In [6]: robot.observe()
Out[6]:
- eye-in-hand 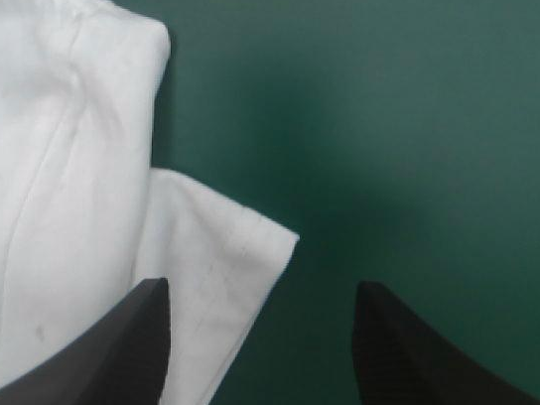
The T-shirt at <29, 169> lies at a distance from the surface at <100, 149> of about 1.0 in.
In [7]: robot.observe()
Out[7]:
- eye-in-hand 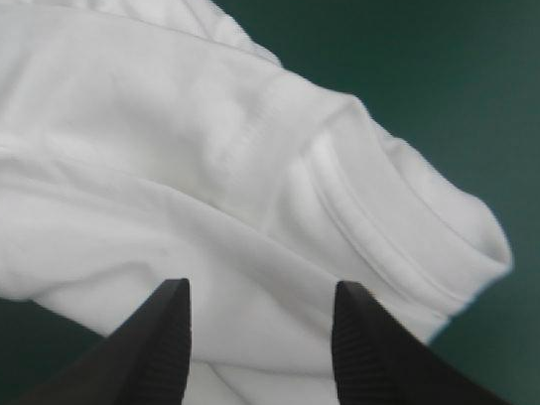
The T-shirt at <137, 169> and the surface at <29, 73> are 2.3 in apart.
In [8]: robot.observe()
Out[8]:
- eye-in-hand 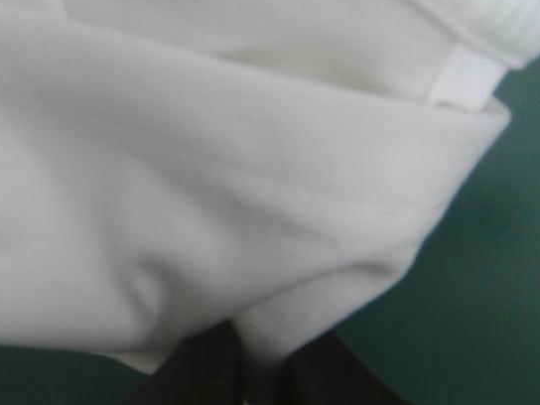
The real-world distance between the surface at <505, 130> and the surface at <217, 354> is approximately 3.2 in.
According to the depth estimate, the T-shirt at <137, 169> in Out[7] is 8.1 in from the camera.
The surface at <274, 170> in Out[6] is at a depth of 6.3 in.
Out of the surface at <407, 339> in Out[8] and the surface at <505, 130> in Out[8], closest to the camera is the surface at <505, 130> in Out[8].
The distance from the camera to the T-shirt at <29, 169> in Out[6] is 6.5 in.
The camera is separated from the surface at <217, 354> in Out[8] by 3.3 in.
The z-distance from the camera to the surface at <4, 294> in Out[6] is 6.8 in.
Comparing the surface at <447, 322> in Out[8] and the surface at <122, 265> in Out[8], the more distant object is the surface at <447, 322> in Out[8].
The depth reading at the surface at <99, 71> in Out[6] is 6.1 in.
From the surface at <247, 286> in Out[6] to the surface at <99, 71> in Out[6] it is 3.4 in.
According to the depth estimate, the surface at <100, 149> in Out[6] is 6.4 in from the camera.
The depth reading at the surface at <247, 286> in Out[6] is 6.6 in.
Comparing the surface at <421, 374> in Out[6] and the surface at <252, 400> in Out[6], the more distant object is the surface at <252, 400> in Out[6].
